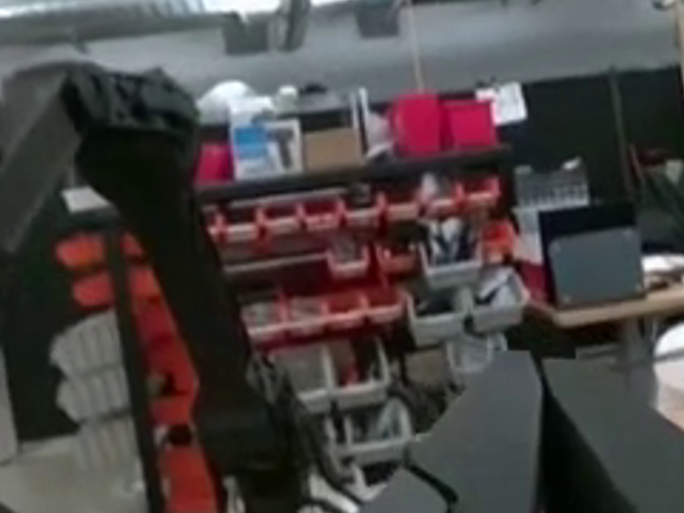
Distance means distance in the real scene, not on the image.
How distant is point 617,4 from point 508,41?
22.08 inches

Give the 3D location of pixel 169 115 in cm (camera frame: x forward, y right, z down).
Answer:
(62.1, -11.1, -9.3)

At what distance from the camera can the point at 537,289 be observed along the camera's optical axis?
233.1 centimetres

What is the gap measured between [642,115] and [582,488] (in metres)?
4.372

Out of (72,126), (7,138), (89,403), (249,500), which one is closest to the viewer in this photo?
(7,138)

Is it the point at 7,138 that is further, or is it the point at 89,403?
the point at 89,403

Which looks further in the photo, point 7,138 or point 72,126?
point 72,126

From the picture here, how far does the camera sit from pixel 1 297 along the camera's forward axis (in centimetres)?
43.1

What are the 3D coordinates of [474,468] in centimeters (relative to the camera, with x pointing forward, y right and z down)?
(7.3, 1.1, 1.7)

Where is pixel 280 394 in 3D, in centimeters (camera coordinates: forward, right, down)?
(74.8, -4.6, 10.9)

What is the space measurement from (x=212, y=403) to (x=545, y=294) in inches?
65.72

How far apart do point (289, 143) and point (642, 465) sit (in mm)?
2293

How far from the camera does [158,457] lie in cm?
267.1

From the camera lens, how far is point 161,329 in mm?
2633

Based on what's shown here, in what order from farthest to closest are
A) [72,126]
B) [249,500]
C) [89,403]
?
[89,403] > [249,500] > [72,126]

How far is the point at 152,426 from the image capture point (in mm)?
2662

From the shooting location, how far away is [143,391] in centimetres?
264.1

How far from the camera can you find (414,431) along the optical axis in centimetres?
228.3

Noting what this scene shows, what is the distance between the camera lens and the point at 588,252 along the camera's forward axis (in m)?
2.221

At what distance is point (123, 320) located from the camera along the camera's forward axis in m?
2.613

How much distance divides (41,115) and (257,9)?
394.7 cm

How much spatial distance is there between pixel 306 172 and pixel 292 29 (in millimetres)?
2251
